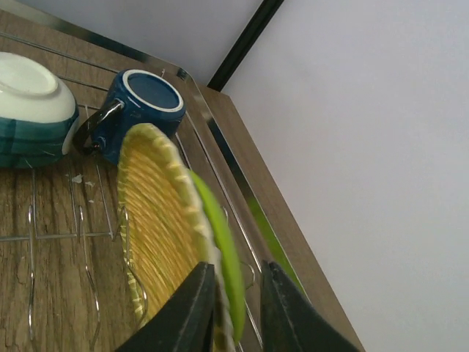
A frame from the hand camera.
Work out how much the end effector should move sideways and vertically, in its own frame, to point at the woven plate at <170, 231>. left: 0.044 m, down: 0.041 m
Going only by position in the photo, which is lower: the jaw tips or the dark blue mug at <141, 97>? the jaw tips
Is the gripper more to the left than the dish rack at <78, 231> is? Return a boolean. false
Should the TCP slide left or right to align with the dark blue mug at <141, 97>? left
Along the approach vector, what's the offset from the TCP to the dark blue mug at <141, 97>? about 0.230 m
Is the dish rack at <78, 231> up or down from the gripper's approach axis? down
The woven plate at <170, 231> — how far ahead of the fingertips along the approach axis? about 0.082 m
